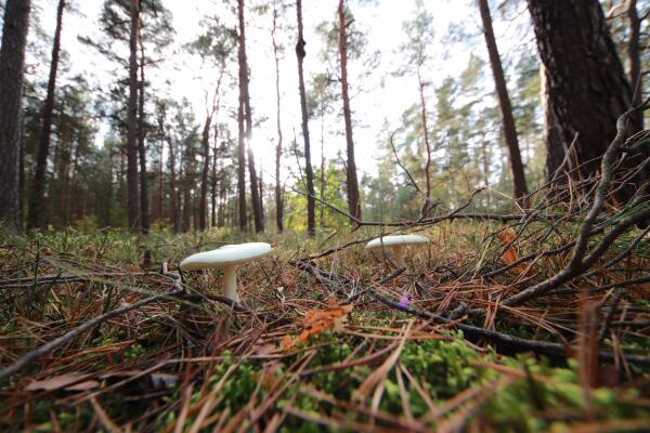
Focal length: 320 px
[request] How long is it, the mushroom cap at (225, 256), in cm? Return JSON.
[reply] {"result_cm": 7.7}
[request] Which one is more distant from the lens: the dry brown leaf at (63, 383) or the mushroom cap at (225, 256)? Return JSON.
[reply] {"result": "mushroom cap"}
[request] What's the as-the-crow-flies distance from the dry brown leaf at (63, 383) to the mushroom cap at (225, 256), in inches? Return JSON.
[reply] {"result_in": 4.8}
